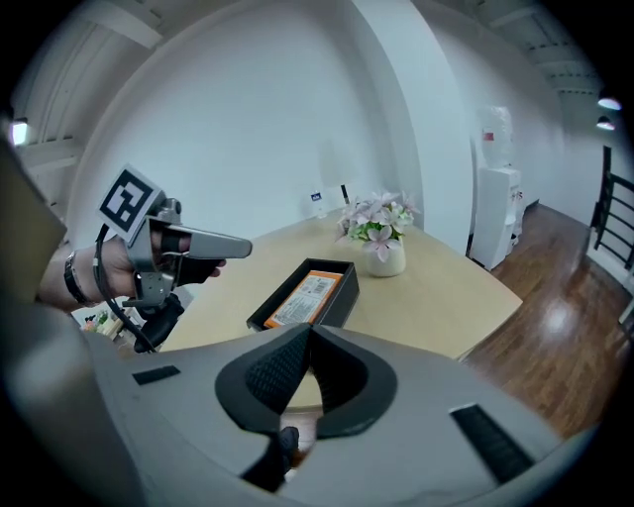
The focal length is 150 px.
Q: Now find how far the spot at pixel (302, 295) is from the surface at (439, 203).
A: roughly 108.7 cm
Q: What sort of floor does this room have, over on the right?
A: A shiny brown wooden floor
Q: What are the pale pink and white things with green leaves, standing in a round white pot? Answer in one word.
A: Flowers
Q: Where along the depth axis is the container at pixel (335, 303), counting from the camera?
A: roughly 24.5 cm
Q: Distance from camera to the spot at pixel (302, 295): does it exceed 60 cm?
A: no
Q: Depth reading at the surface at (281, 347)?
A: roughly 7.3 cm
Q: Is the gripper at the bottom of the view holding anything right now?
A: No, its dark jaws don't appear to be holding anything.
